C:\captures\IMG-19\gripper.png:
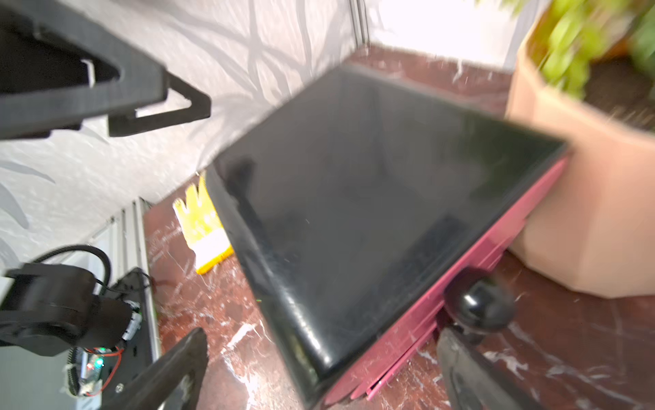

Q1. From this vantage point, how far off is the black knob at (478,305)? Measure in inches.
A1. 4.3 inches

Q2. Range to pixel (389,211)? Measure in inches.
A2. 4.8 inches

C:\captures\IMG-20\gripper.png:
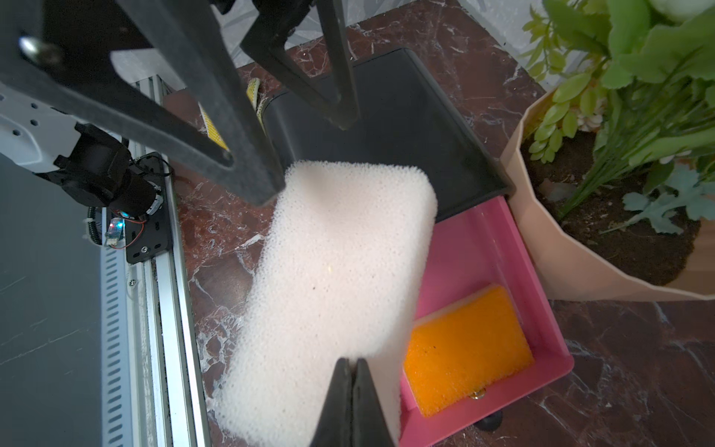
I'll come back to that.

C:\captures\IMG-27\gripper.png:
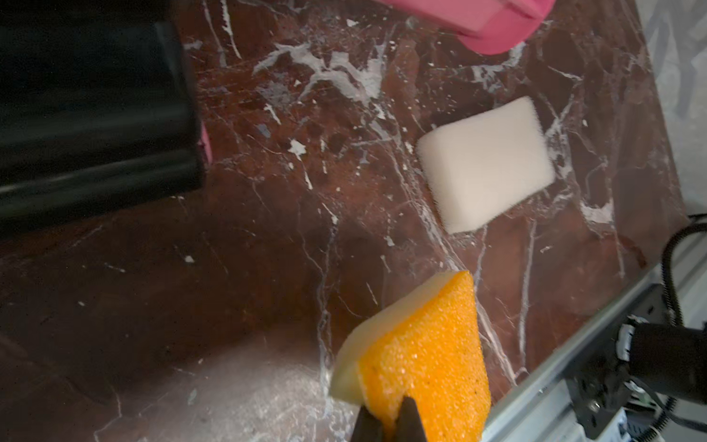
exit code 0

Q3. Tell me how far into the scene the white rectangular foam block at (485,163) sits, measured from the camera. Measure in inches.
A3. 8.8 inches

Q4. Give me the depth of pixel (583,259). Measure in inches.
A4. 11.8 inches

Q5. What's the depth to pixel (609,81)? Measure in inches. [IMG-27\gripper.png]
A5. 14.0 inches

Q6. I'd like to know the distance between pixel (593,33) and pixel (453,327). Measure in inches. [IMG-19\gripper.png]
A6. 7.9 inches

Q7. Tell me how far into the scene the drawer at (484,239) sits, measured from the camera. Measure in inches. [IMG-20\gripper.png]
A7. 9.9 inches

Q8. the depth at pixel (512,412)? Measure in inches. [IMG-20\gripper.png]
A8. 12.0 inches

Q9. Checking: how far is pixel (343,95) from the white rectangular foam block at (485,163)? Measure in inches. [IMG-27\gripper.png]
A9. 4.3 inches

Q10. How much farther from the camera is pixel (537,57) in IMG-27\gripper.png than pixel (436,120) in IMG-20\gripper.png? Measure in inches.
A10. 2.8 inches

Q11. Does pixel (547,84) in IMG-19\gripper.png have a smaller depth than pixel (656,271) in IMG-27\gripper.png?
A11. Yes

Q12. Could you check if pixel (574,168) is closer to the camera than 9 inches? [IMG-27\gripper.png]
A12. No

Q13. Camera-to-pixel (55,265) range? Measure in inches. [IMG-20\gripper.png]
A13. 16.5 inches

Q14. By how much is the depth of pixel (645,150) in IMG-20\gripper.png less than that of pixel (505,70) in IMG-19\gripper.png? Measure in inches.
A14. 8.5 inches

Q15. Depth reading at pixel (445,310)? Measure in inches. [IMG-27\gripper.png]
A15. 4.6 inches

